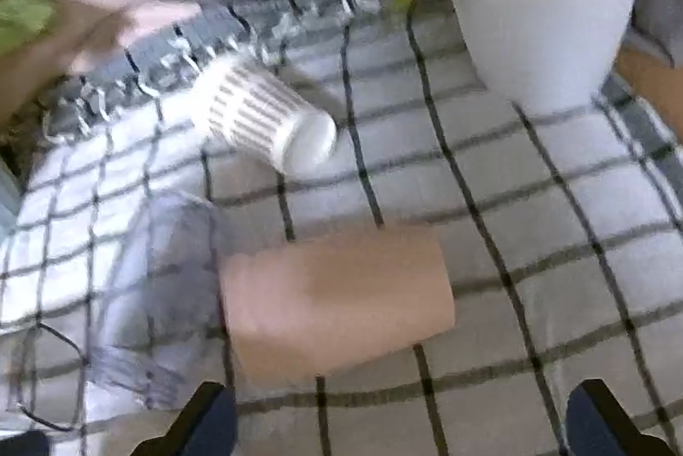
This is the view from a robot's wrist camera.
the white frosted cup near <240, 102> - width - 53 mm.
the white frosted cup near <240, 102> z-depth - 318 mm.
